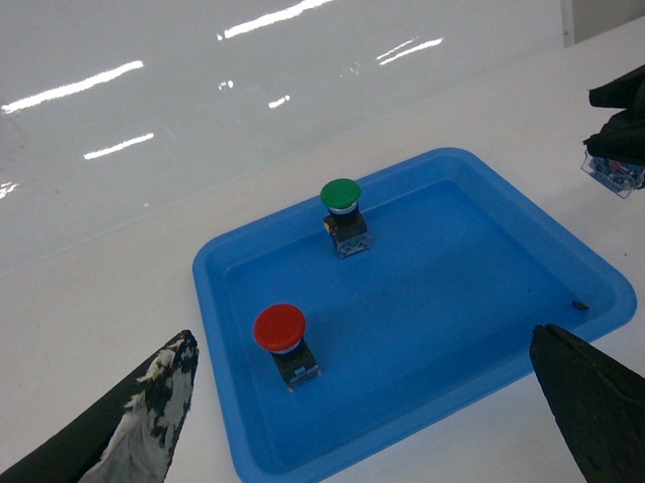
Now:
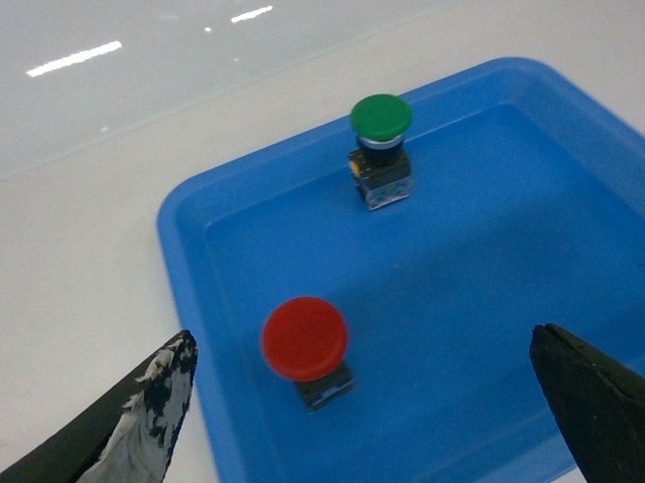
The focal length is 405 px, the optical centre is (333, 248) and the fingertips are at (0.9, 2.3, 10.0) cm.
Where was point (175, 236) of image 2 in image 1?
[205, 278]
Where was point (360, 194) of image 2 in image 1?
[334, 246]
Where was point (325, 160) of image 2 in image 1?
[311, 223]
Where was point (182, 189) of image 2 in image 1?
[210, 245]
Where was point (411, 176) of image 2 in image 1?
[368, 232]
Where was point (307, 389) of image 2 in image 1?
[284, 367]
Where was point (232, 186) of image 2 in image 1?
[245, 242]
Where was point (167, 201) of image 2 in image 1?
[199, 254]
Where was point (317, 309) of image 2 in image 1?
[289, 309]
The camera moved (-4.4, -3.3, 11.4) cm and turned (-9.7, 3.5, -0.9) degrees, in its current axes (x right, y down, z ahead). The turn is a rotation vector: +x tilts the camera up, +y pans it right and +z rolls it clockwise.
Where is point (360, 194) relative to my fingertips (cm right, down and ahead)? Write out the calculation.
Match in image 1: (334, 246)
Lens distortion: small
Without the rotation = (334, 246) rotated by (9.7, -3.5, 0.9) degrees = (310, 176)
Disparity in x = 310 − 360 = -50 px
Pixels from centre = 310 − 333 = -23 px
Depth = (focal length × move right − pixels from centre × move ahead) ÷ disparity = (405 × (-4.4) − (-23) × 11.4) ÷ (-50) = (-1782 − (-262.2)) ÷ (-50) = -1519.8 ÷ (-50) = 30.4 cm
Right of the camera = (x − centre x) × depth ÷ focal length = (360 − 333) × 30.4 ÷ 405 = 2.0 cm
Down from the camera = (y − centre y) × depth ÷ focal length = (194 − 248) × 30.4 ÷ 405 = -4.1 cm
Offset = (right, down, depth) − fingertips = (2.0, -4.1, 30.4) − (0.9, 2.3, 10.0) = (1.1, -6.4, 20.4) cm
Would the fingertips close on that exact spot? no
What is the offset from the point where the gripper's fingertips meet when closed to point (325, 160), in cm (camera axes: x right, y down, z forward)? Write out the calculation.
Match in image 1: (311, 223)
Lens distortion: small
Without the rotation = (311, 223) rotated by (9.7, -3.5, 0.9) degrees = (286, 152)
Disparity in x = 286 − 325 = -39 px
Pixels from centre = 286 − 333 = -47 px
Depth = (focal length × move right − pixels from centre × move ahead) ÷ disparity = (405 × (-4.4) − (-47) × 11.4) ÷ (-39) = (-1782 − (-535.8)) ÷ (-39) = -1246.2 ÷ (-39) = 32.0 cm
Right of the camera = (x − centre x) × depth ÷ focal length = (325 − 333) × 32.0 ÷ 405 = -0.6 cm
Down from the camera = (y − centre y) × depth ÷ focal length = (160 − 248) × 32.0 ÷ 405 = -7.0 cm
Offset = (right, down, depth) − fingertips = (-0.6, -7.0, 32.0) − (0.9, 2.3, 10.0) = (-1.5, -9.3, 22.0) cm
Would the fingertips close on that exact spot? no
